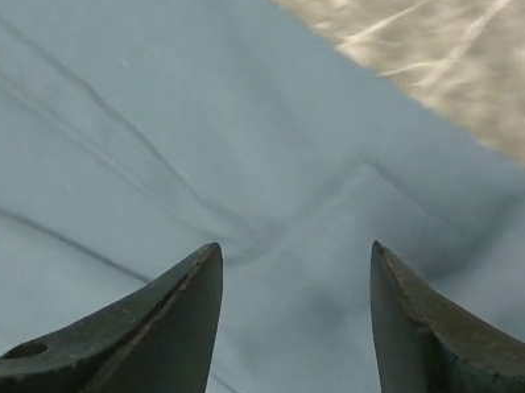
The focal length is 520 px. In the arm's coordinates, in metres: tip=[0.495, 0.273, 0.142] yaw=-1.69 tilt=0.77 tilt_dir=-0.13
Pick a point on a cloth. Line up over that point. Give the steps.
Cloth: pixel (100, 110)
Where the gripper would land: (302, 204)
Gap right in the picture ≈ -0.101 m
Gap up in the picture ≈ 0.048 m
Picture right, in the arm's axes = (cos(yaw), sin(yaw)) = (cos(-1.69), sin(-1.69)) = (-0.119, -0.993)
Picture up, in the arm's axes = (-sin(yaw), cos(yaw)) = (0.993, -0.119)
Move = gap right × picture right + gap up × picture up = -0.101 × (-0.119, -0.993) + 0.048 × (0.993, -0.119) = (0.060, 0.095) m
New position = tip + move = (0.495, 0.273) + (0.060, 0.095) = (0.555, 0.368) m
Length of the move = √(0.060² + 0.095²) = 0.112 m
Lined up before the move (within 0.02 m)? 0.112 ≥ 0.02, so no
